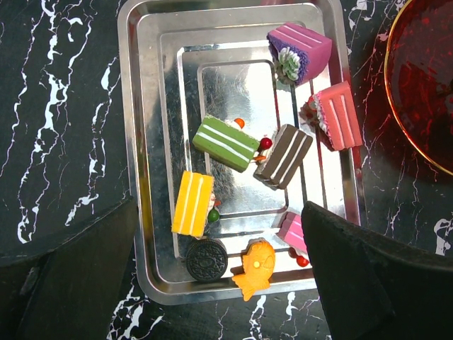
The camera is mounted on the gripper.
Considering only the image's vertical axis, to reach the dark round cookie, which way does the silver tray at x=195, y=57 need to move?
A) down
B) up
A)
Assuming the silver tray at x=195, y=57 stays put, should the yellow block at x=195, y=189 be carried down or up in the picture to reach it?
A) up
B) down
A)
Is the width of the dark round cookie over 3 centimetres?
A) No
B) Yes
B)
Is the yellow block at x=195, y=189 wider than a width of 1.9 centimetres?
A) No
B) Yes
B)
